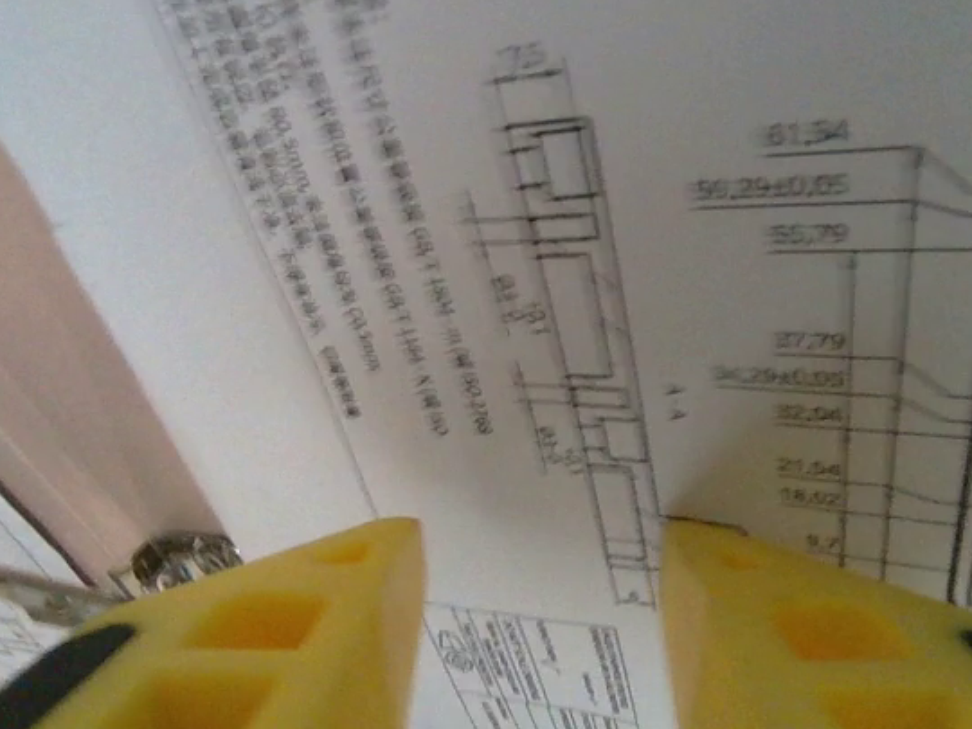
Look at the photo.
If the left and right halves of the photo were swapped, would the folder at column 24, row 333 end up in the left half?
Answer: No
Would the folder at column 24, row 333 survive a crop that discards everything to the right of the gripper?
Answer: Yes
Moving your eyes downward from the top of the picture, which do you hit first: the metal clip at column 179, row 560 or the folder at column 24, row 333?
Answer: The folder
